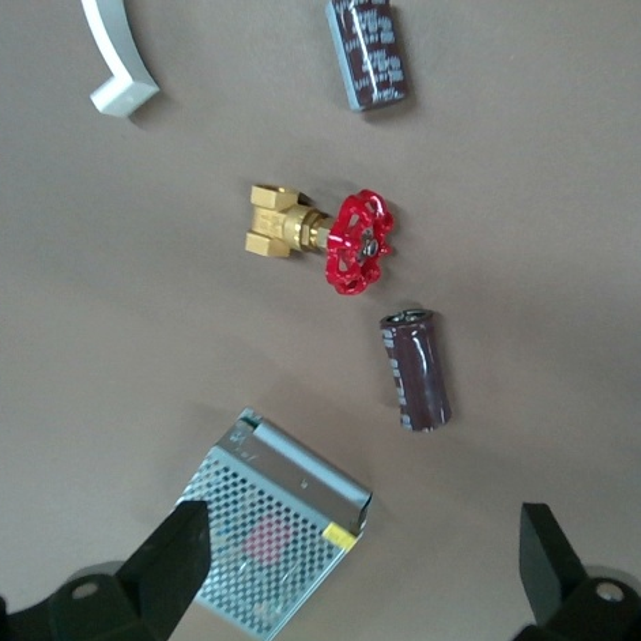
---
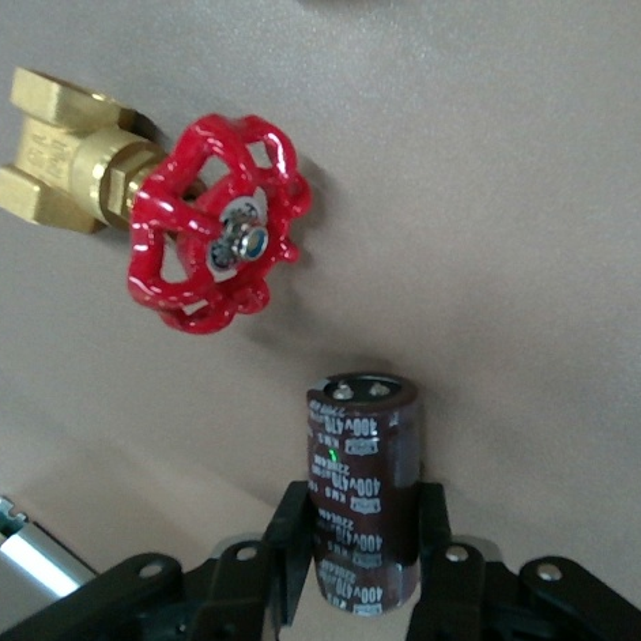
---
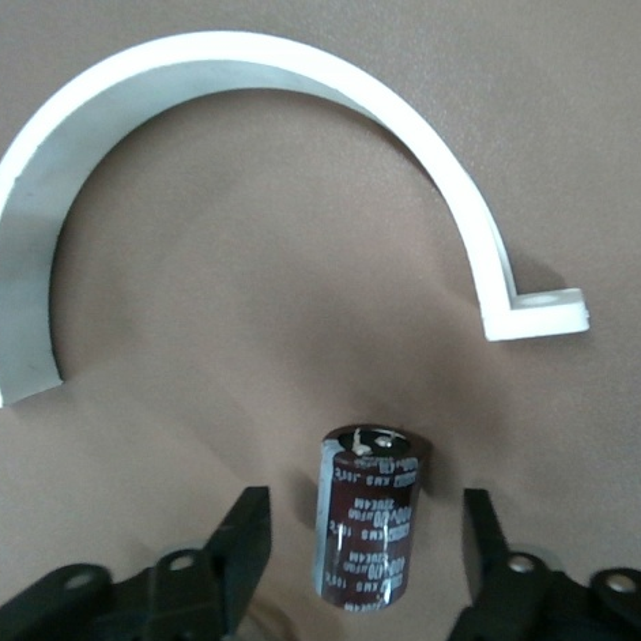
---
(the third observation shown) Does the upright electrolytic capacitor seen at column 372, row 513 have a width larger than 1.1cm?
Yes

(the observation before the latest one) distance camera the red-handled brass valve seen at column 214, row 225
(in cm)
10.4cm

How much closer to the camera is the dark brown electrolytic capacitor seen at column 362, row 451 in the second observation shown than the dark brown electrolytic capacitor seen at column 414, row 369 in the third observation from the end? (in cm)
14.9cm

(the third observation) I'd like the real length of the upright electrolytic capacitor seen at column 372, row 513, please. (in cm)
5.2cm

